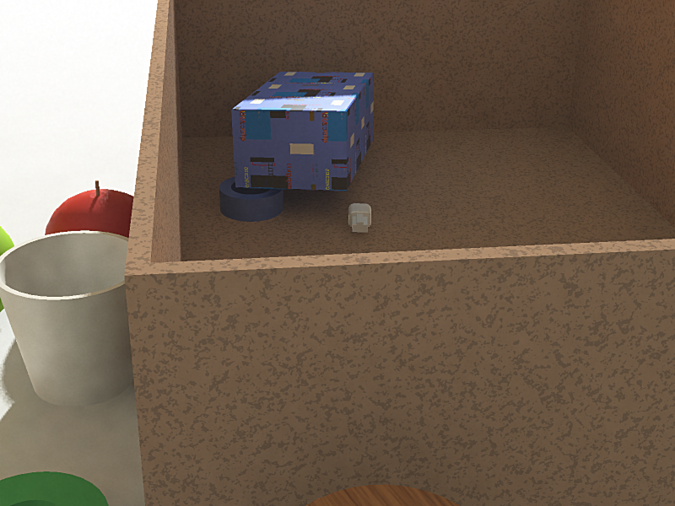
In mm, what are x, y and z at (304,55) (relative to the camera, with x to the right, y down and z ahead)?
(-31, -185, 890)

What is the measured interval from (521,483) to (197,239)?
15.52 inches

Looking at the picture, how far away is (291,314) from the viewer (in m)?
0.326

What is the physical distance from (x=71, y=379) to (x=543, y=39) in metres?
0.593

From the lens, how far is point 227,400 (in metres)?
0.338

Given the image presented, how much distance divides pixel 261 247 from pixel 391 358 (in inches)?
14.73

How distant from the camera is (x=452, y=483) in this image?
371mm

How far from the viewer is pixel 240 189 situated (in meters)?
0.772

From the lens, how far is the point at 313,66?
89.6 centimetres

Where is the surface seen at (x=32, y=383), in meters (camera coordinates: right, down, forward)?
(-0.172, 0.073, 0.536)

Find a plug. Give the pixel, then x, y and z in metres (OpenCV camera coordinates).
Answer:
(359, 217), at (0.017, -0.027, 0.726)

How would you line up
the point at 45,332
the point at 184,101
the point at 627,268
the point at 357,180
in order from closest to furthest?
the point at 627,268 → the point at 45,332 → the point at 357,180 → the point at 184,101

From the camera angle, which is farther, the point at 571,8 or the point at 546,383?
the point at 571,8

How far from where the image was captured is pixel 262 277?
1.044 ft

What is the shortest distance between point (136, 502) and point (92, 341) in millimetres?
92

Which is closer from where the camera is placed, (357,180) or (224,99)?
(357,180)

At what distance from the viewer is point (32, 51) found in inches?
46.69

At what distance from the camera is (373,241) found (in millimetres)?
717
